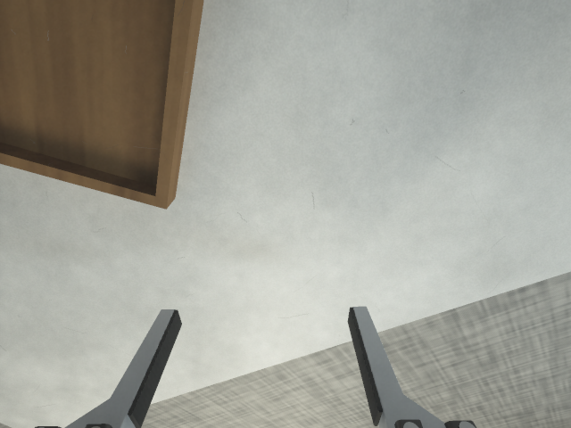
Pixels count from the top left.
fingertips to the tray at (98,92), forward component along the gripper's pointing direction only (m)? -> 0.026
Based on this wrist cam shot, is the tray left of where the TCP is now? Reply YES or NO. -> YES
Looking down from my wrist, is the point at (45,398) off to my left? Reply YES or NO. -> YES
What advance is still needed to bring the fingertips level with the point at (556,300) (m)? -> 0.031
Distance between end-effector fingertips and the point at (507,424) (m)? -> 0.284
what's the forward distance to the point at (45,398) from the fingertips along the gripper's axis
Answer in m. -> 0.034
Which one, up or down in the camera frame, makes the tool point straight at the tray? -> up
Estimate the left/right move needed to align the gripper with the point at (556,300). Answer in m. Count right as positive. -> +0.169
